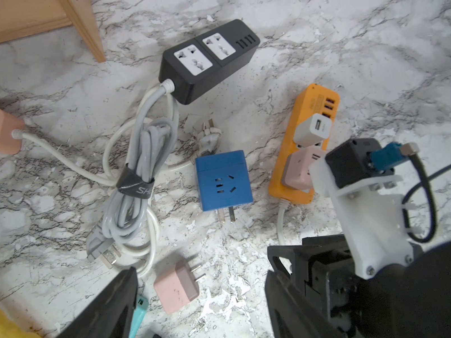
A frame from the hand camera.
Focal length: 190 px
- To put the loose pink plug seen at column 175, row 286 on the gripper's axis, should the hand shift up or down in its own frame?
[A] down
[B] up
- [A] down
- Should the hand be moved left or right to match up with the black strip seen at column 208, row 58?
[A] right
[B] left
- [A] right
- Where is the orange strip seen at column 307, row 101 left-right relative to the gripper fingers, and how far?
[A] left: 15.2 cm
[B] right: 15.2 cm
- [B] right: 15.2 cm
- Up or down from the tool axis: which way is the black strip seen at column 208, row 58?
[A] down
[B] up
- [B] up
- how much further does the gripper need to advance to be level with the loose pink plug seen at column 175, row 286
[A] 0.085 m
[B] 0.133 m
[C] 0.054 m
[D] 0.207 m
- [A] 0.085 m
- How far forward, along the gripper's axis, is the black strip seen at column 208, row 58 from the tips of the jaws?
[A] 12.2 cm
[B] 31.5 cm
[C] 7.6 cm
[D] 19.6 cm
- [D] 19.6 cm
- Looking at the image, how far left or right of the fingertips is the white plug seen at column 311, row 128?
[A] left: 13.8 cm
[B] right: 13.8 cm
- [B] right: 13.8 cm
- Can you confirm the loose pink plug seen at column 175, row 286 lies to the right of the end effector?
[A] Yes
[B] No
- [B] No
